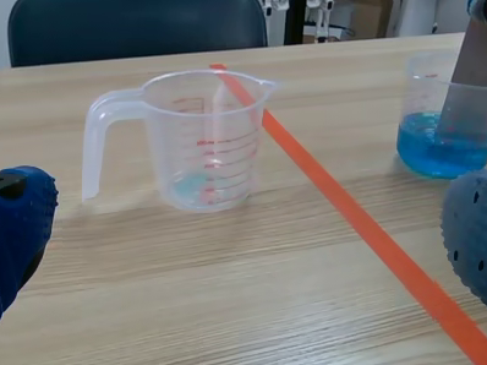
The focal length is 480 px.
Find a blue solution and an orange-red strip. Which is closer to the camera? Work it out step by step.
Blue solution: at (448, 157), depth ~ 39.0 cm
Orange-red strip: at (439, 305), depth ~ 28.3 cm
Depths: 28.3 < 39.0
Closer: orange-red strip
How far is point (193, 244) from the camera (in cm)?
33.3
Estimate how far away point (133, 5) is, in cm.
81.0
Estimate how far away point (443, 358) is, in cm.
25.1
